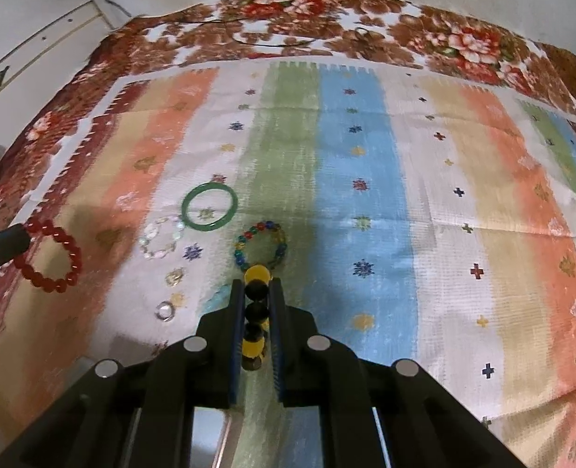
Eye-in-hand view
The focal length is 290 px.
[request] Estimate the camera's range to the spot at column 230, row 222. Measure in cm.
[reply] 34.0 centimetres
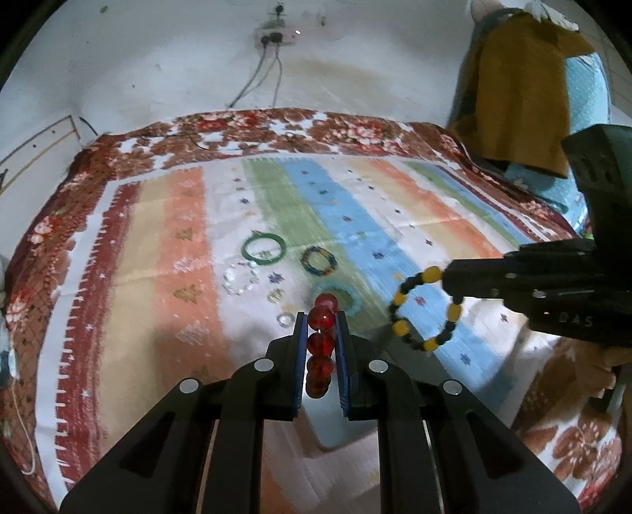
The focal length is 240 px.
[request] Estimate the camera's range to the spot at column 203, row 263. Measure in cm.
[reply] 35.3 centimetres
